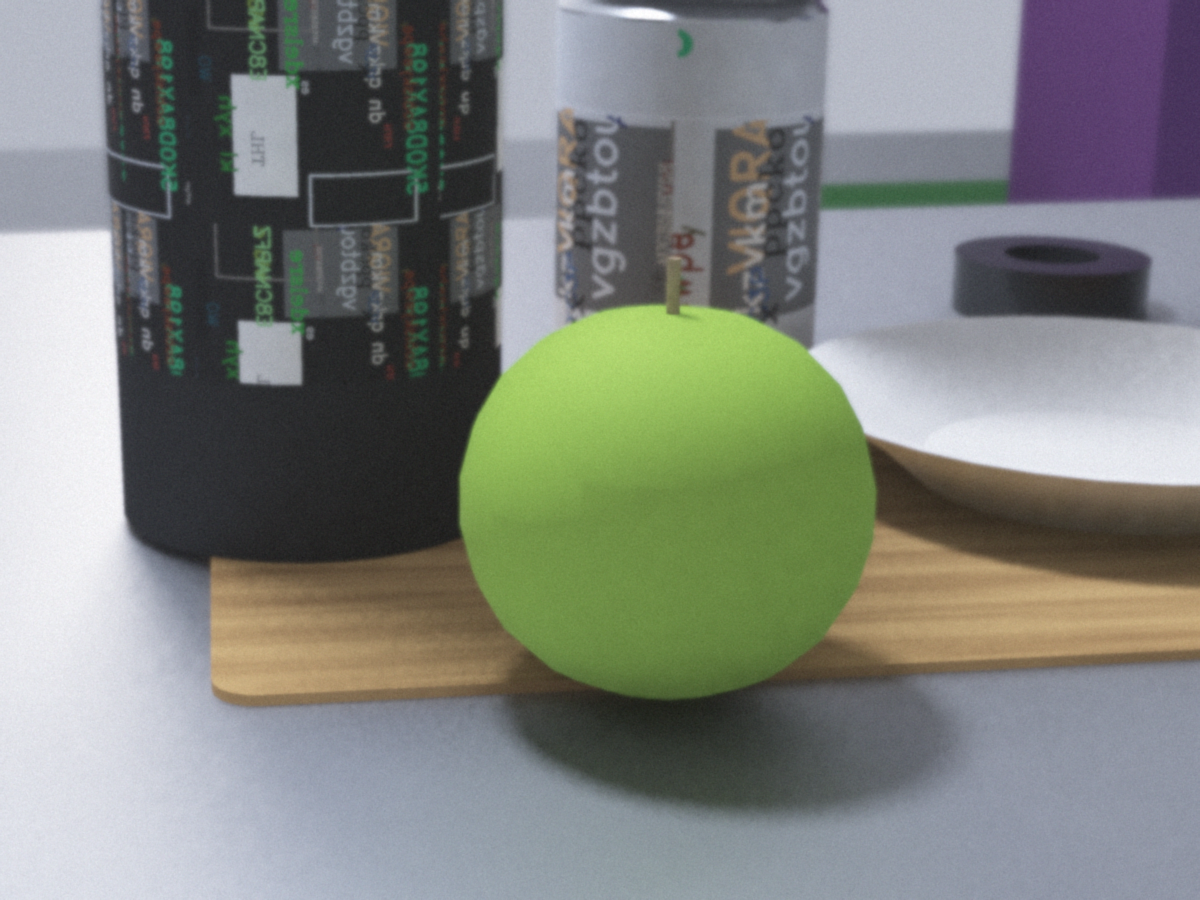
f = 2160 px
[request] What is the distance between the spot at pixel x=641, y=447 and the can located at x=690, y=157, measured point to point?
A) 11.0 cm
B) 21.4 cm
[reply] B
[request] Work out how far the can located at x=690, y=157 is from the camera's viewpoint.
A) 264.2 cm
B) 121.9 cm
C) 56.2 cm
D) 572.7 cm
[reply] C
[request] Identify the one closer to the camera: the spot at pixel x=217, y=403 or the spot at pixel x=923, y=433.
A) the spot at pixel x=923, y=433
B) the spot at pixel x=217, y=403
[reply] B
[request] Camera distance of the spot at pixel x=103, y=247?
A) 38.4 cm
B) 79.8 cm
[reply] B
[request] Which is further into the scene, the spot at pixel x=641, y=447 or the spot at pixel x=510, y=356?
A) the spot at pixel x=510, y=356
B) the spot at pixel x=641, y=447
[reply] A
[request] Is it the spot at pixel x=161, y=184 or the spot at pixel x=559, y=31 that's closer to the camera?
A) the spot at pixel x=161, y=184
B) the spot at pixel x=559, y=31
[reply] A
